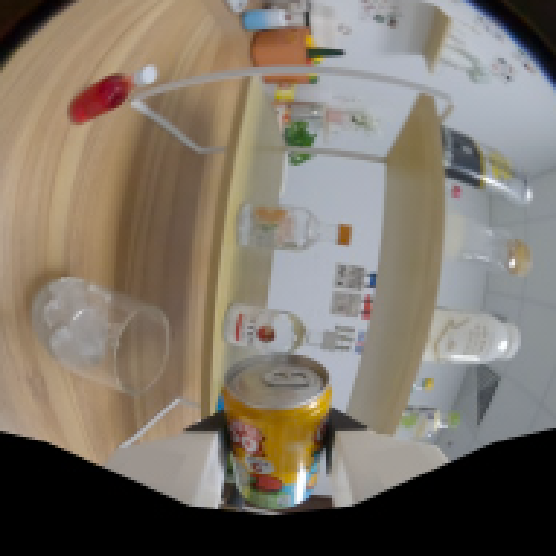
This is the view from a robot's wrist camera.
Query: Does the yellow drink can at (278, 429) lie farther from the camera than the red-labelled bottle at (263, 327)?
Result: nope
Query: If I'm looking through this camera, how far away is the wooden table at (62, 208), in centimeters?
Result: I'd say 16.7 centimeters.
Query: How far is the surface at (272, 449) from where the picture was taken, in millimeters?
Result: The surface at (272, 449) sits about 86 millimeters away.
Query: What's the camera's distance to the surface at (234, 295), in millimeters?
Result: 236 millimeters or so.
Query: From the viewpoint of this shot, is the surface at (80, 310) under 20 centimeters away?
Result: yep
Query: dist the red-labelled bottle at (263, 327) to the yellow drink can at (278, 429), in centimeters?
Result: 12.6 centimeters
